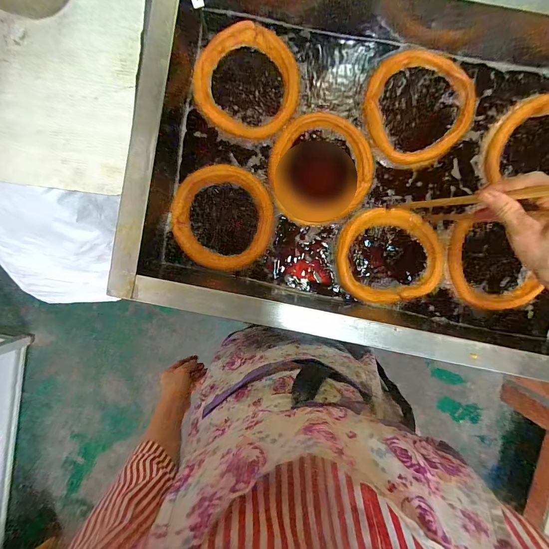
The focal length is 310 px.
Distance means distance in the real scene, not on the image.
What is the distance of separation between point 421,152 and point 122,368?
1469 mm

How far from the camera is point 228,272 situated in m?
0.58

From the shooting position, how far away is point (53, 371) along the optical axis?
134.2 centimetres

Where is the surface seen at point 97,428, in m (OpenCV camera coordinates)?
(-0.837, 0.728, 1.441)

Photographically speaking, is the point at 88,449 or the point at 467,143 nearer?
the point at 467,143

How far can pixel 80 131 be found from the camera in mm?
531

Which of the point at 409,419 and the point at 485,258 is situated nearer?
the point at 409,419

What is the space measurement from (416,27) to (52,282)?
1058 millimetres

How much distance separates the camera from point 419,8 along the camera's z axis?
1.747 ft

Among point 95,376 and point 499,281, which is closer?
point 499,281

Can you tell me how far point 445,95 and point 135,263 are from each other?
619mm

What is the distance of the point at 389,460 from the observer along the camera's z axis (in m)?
0.20

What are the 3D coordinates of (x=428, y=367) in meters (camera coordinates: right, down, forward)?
(0.724, 0.436, 1.433)

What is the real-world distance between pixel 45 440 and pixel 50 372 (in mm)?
306

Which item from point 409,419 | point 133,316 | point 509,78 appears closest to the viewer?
point 409,419

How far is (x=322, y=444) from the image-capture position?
0.17 meters

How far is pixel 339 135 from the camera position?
0.56 m

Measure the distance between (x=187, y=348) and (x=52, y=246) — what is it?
74.3 cm

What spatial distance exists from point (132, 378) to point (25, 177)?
1.15 meters

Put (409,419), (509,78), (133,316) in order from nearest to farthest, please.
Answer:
(409,419), (509,78), (133,316)

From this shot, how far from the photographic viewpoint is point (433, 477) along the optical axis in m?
0.20

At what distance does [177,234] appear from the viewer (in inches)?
22.34

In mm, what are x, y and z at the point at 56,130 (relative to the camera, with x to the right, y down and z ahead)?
(-384, -254, 538)
